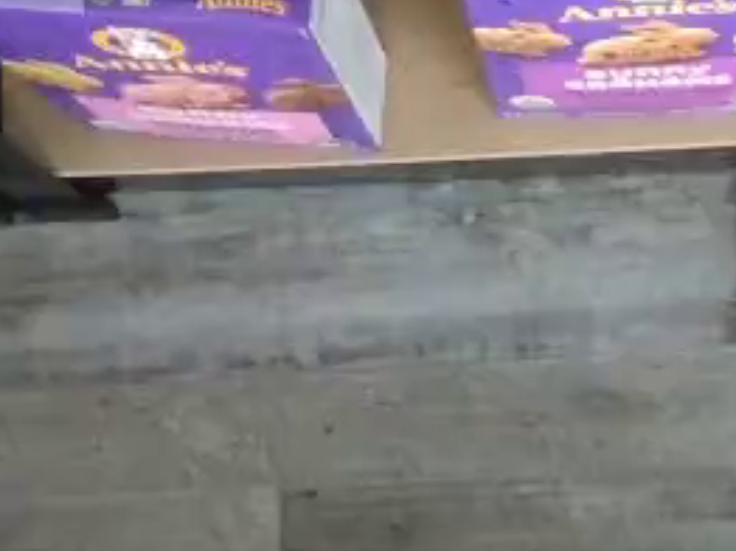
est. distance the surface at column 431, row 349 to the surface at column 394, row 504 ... 80 millimetres.
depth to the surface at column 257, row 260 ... 881 millimetres.
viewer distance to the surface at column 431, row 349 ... 856 millimetres.
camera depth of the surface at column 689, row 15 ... 661 millimetres.
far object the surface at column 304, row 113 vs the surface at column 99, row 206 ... The surface at column 99, row 206.
